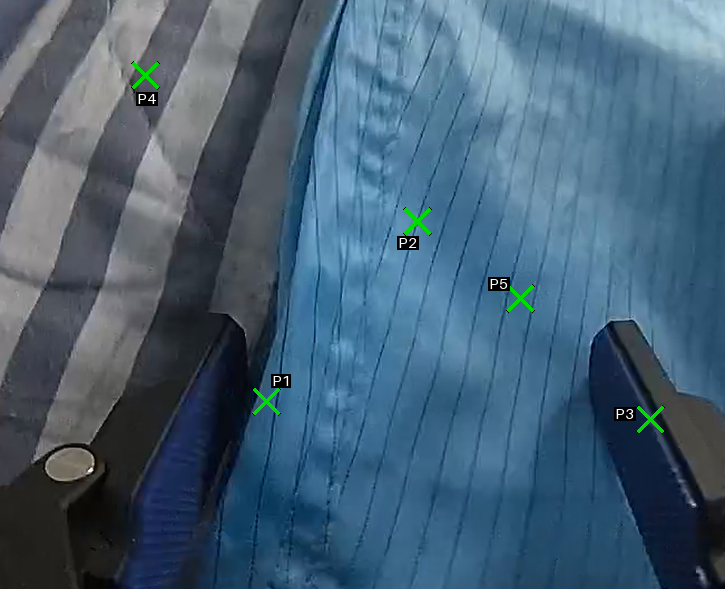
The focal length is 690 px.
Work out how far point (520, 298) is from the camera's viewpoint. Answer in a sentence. The distance from the camera to point (520, 298) is 14.2cm.
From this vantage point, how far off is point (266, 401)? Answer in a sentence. Point (266, 401) lies at roughly 12.1cm from the camera.
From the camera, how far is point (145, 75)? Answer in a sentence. From where the picture was taken, point (145, 75) is about 15.0cm away.
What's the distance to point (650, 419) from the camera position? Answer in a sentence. In this image, the depth of point (650, 419) is roughly 9.6cm.
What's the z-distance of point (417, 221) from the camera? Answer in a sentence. Along the camera's viewing axis, point (417, 221) is 14.5cm out.
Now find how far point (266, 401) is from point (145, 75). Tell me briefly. Straight-line distance, point (145, 75) to point (266, 401): 8.2cm.
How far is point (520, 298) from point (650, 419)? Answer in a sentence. distance from point (520, 298) to point (650, 419) is roughly 5.1cm
